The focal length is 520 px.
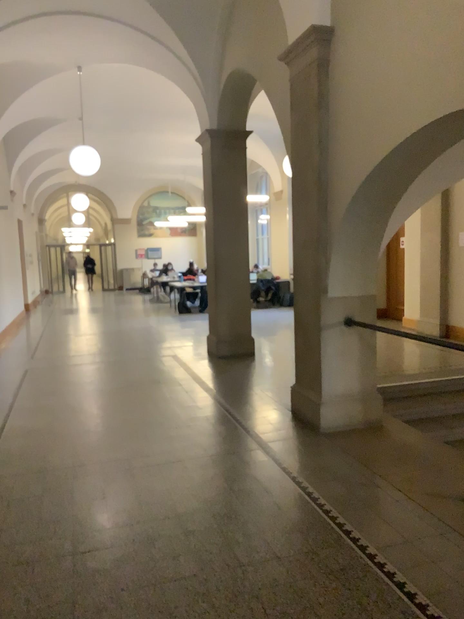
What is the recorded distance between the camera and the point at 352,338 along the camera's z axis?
445 centimetres

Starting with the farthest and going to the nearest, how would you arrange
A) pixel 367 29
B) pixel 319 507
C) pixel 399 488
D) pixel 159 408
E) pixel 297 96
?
pixel 159 408 > pixel 297 96 > pixel 367 29 > pixel 399 488 > pixel 319 507

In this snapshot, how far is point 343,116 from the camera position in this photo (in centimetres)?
399

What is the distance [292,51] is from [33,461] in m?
3.85

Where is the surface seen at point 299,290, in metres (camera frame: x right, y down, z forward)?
(0.61, -0.11, 4.59)

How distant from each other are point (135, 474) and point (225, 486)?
2.15ft

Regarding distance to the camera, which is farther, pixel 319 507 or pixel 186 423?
pixel 186 423

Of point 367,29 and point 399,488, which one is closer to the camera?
point 399,488

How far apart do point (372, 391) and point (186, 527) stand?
228 centimetres

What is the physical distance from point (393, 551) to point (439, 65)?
2641mm

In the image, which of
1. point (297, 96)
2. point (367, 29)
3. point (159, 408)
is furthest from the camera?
point (159, 408)

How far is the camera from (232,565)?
8.36 feet

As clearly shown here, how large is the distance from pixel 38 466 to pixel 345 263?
2849 mm

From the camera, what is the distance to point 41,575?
2523 mm

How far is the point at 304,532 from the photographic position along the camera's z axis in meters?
2.83

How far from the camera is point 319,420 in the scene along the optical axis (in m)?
4.40

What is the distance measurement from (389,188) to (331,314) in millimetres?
1133

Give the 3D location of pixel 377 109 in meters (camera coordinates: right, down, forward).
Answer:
(1.00, -1.32, 3.54)

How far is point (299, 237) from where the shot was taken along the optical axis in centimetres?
447

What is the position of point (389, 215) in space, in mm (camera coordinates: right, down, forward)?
(1287, -712, 4219)

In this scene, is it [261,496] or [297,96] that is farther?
[297,96]

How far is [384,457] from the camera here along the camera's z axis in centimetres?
379

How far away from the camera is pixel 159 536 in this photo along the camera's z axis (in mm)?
2820
